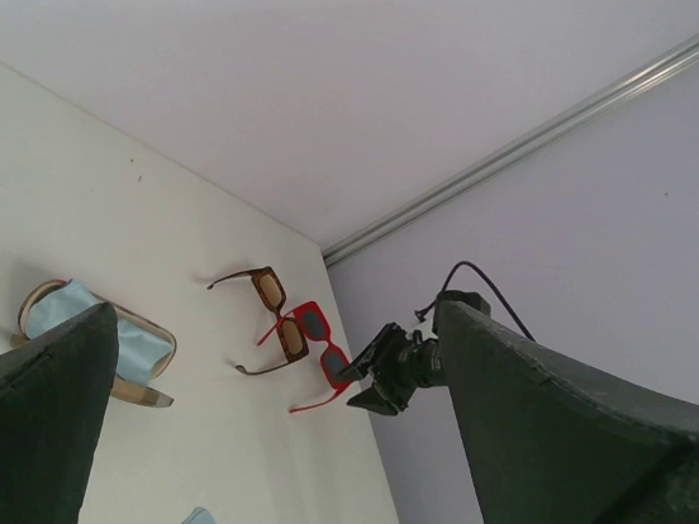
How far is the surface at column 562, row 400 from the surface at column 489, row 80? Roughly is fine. 82 centimeters
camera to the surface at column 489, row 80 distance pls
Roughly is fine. 83 centimeters
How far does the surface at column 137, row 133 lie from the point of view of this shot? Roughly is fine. 72 centimeters
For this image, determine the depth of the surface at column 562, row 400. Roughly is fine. 9 centimeters
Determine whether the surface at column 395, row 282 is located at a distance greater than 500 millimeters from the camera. yes
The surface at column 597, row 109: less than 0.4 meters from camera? no
